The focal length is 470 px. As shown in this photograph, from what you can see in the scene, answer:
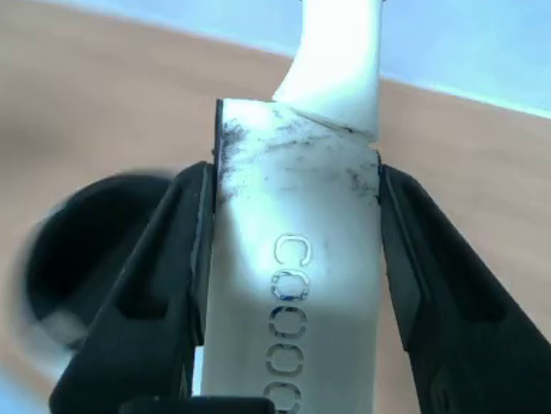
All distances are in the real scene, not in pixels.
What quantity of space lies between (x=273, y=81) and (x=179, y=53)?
0.710 feet

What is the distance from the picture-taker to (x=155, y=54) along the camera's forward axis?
861mm

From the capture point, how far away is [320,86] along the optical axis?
0.417 ft

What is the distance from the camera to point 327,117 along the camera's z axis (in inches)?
4.98

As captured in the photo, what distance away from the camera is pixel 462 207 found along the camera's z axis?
1.912 ft

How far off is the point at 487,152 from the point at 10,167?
2.301ft

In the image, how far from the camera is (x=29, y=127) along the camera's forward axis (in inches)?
29.95

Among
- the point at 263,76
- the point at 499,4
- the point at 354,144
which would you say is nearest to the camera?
the point at 354,144

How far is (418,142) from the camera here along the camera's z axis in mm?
645

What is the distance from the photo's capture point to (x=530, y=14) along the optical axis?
56.2cm

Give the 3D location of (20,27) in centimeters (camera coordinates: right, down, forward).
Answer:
(-55.8, -39.2, 98.0)

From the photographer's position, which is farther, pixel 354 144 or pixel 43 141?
pixel 43 141

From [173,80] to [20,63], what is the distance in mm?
344

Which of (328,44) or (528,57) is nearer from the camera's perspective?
(328,44)

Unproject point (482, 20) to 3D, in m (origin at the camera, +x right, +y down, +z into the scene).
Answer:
(0.266, -0.240, 0.596)

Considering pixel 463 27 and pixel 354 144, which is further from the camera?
pixel 463 27

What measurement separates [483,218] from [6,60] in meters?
0.915

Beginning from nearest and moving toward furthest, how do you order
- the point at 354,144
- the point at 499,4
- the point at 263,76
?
the point at 354,144, the point at 499,4, the point at 263,76

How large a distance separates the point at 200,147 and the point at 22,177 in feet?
0.903

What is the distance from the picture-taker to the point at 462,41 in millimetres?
629

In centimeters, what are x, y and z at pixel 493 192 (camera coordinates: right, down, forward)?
(27.5, -1.9, 59.4)

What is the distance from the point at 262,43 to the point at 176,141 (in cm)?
25.8

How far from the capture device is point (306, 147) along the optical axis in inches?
4.85
